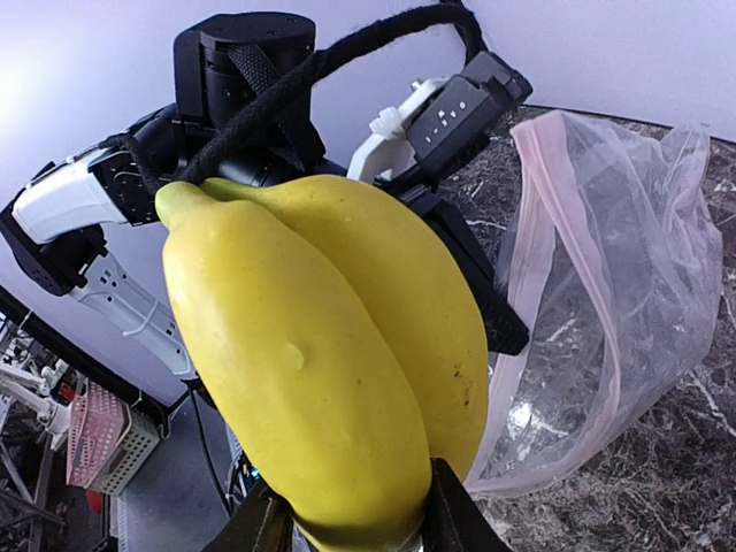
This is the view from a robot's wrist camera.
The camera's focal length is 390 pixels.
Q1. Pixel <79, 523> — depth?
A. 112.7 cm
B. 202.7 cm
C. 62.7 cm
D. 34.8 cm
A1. B. 202.7 cm

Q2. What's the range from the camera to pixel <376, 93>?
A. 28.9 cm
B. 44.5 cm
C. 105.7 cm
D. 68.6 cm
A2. D. 68.6 cm

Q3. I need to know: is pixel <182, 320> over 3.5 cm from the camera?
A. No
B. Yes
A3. B. Yes

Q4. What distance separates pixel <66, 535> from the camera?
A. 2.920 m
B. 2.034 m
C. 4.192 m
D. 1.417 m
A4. B. 2.034 m

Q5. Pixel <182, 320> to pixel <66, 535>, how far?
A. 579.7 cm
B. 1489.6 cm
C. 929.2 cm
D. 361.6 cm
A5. D. 361.6 cm

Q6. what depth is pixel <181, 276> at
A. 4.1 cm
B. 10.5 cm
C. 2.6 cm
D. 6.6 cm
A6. D. 6.6 cm

